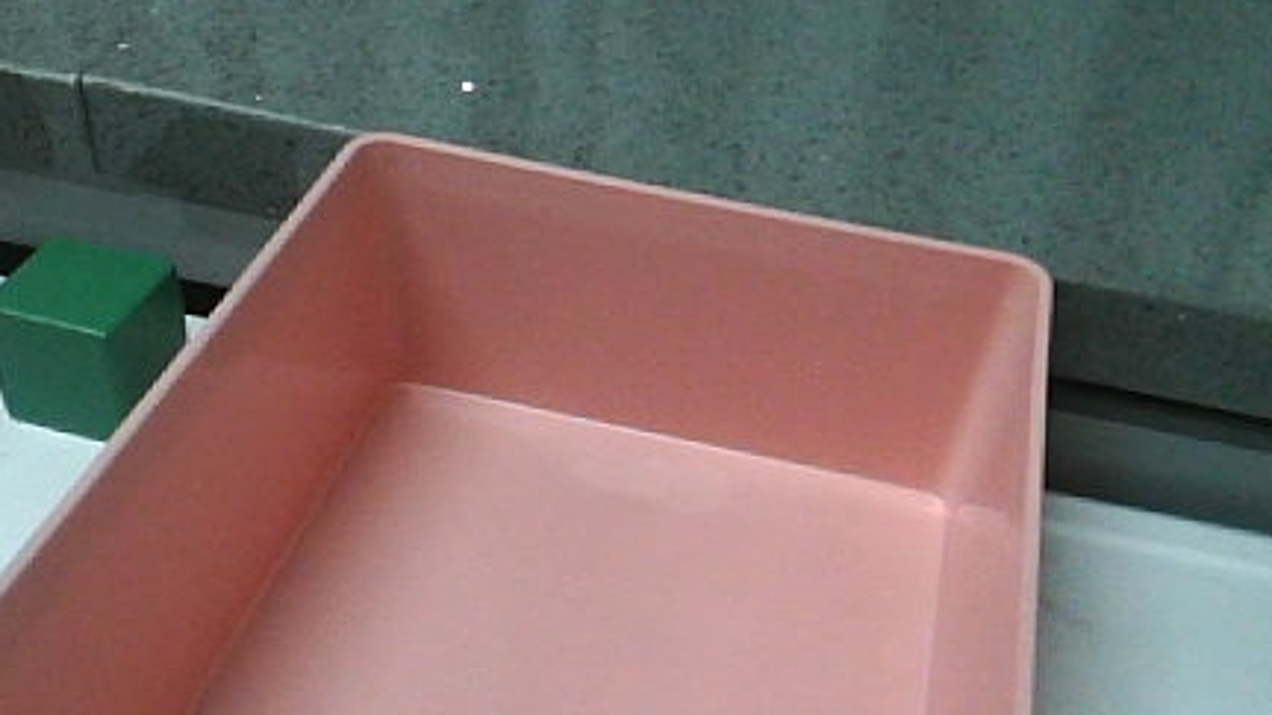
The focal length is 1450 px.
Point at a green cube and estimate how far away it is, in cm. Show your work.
Pixel: (83, 325)
Endpoints: (62, 431), (94, 246)
Size in pixels = √((94 - 62)² + (431 - 246)²) = 188 px
Physical size ≈ 6.8 cm
Distance = focal length · physical size / size in pixels = 1450 · 6.8 / 188 = 52.4 cm
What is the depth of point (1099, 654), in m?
0.497
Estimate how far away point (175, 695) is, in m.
0.424
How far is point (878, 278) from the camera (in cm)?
48.8
